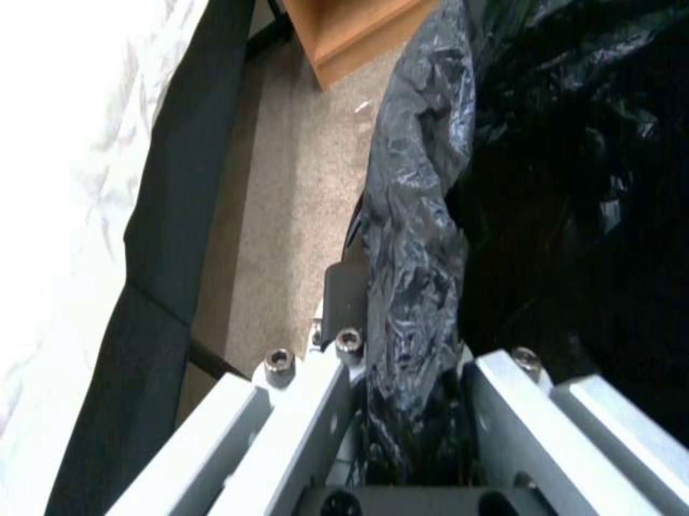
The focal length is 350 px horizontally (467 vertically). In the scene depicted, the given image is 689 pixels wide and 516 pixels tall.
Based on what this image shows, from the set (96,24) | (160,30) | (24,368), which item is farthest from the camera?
(160,30)

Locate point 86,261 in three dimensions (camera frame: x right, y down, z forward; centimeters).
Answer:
(-20.9, 0.2, 28.4)

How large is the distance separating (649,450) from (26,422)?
32.2cm

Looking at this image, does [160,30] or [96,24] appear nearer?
[96,24]

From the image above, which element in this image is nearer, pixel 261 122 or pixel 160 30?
pixel 160 30

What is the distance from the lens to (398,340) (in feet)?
0.267

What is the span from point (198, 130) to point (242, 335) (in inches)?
11.86

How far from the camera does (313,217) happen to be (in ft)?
2.454

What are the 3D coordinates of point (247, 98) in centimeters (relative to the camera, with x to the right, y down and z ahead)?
(-31.0, -39.5, 114.7)

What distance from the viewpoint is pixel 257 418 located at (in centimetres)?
8.6

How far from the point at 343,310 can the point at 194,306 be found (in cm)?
42.4

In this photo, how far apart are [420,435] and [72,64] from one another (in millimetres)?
383

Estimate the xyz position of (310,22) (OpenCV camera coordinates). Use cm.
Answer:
(-8.5, -47.2, 92.9)

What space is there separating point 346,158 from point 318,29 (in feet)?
1.192

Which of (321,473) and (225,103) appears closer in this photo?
(321,473)

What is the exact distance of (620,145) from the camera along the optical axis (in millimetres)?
162

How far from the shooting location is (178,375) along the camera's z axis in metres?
0.428

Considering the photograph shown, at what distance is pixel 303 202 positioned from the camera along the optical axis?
785mm

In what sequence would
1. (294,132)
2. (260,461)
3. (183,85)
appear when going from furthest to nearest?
(294,132) → (183,85) → (260,461)

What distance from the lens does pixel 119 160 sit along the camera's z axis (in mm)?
348

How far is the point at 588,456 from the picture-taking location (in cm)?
6.2

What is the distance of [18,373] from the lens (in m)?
0.231

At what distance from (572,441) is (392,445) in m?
0.035
